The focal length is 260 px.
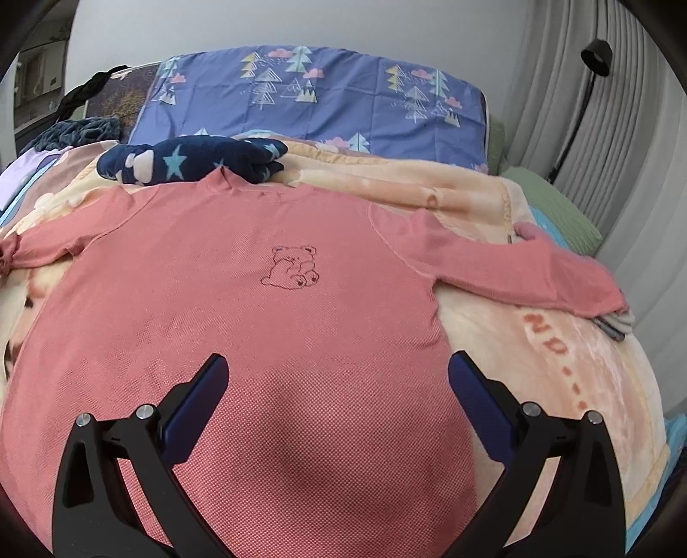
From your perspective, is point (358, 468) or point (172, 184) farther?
point (172, 184)

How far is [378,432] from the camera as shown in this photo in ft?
0.420

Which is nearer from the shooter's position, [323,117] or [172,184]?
[172,184]

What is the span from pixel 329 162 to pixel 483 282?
47.9cm

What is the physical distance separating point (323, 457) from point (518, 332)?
19.8 cm

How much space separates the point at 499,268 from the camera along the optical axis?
268 mm

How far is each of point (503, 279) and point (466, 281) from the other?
0.067 metres

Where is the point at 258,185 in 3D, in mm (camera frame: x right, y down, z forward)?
(-119, -135, 353)

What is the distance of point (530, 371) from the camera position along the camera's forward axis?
0.546 feet

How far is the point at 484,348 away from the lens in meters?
0.184

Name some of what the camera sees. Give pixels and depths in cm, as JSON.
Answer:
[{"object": "cream blanket", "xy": [536, 364], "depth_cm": 17.1}]

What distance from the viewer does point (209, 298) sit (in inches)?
7.45

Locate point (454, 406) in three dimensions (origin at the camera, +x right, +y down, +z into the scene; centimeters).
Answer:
(7.3, 8.2, 14.2)

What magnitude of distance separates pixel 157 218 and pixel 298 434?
27.9 centimetres

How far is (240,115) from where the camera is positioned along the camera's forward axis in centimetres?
81.7

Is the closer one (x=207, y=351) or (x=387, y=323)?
(x=207, y=351)

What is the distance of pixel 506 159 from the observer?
1.104 m

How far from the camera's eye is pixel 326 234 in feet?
0.885
